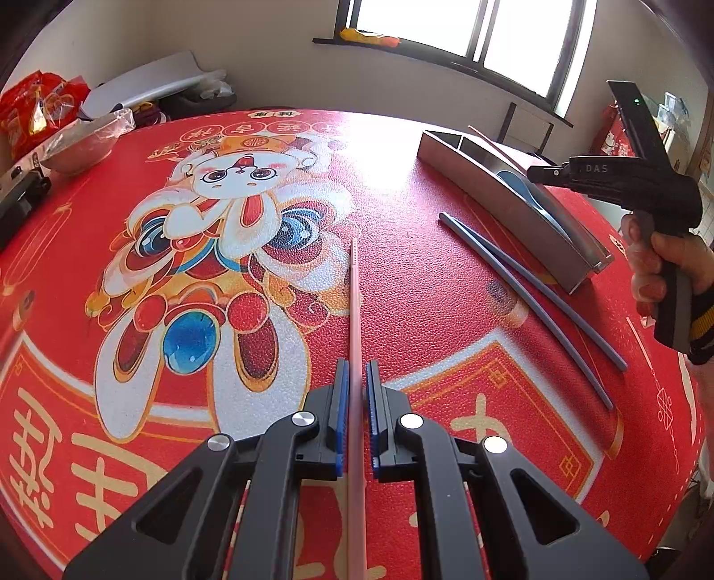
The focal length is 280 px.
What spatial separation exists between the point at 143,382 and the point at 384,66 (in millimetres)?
1326

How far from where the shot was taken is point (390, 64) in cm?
87.4

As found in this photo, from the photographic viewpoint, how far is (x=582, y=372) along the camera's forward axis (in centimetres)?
14.9

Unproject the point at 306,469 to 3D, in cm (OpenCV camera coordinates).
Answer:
(-1.4, 4.9, 6.7)

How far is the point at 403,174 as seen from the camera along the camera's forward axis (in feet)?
0.951

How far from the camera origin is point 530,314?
17.8 centimetres

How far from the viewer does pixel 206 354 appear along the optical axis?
0.410 ft

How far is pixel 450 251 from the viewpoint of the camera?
0.683 feet

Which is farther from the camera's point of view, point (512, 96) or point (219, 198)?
point (512, 96)

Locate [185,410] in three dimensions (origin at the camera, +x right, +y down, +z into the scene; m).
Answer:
(-0.080, 0.054, 0.104)

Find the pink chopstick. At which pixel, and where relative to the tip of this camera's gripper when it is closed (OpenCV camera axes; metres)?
(356, 357), offset (0.001, -0.005, 0.003)

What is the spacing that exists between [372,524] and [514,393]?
0.349ft

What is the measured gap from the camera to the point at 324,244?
19.0 centimetres

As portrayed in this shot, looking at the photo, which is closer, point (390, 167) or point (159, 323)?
point (159, 323)

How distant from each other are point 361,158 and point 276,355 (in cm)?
26.8

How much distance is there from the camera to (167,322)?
13.2 cm

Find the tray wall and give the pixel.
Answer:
(504, 210)

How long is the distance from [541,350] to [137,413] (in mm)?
247

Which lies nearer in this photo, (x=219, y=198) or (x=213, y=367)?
(x=213, y=367)
